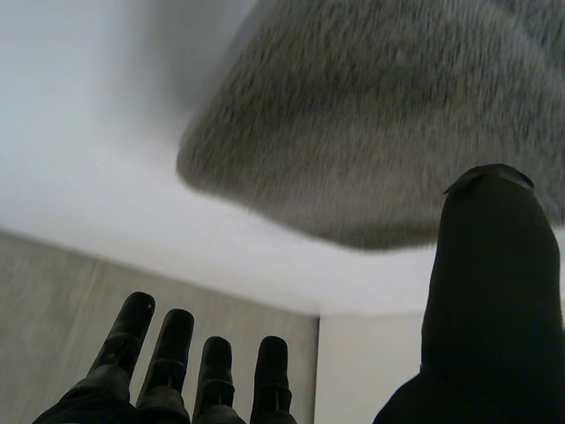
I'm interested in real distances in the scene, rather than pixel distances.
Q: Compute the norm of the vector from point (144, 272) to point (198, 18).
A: Roughly 58.4 centimetres
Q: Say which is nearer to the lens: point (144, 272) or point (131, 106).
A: Point (131, 106)
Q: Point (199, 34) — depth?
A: Roughly 18.6 centimetres
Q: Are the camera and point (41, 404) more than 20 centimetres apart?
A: Yep
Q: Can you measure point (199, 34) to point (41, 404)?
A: Roughly 59.8 centimetres
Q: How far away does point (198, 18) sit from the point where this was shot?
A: Roughly 17.8 centimetres
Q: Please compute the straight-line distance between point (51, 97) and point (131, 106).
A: Roughly 5.6 centimetres
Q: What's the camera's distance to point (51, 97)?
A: Roughly 23.9 centimetres
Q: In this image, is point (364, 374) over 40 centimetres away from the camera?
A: Yep
